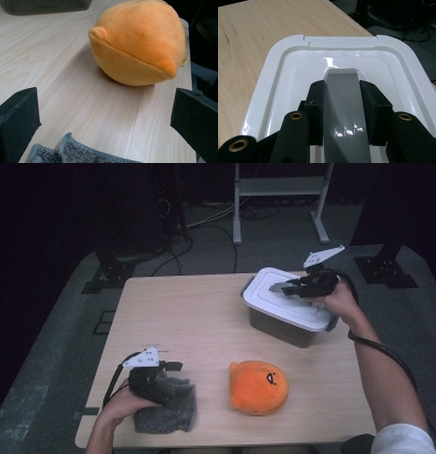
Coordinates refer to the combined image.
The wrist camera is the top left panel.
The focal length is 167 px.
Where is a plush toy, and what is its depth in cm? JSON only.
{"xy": [139, 39], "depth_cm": 18.4}
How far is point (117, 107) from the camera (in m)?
0.221
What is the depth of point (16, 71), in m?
0.225
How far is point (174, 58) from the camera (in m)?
0.189
